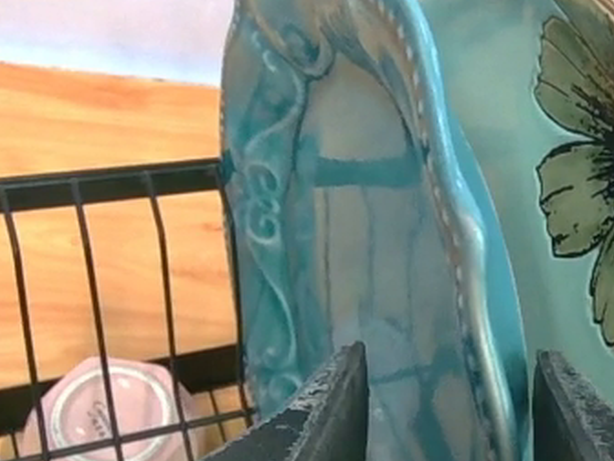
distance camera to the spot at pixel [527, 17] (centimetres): 19.4
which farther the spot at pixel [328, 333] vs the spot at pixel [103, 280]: spot at pixel [103, 280]
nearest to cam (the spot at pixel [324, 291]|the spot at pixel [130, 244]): spot at pixel [324, 291]
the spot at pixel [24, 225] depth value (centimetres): 55.5
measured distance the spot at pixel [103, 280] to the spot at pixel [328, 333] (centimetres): 34.2
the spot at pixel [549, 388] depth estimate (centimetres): 11.8
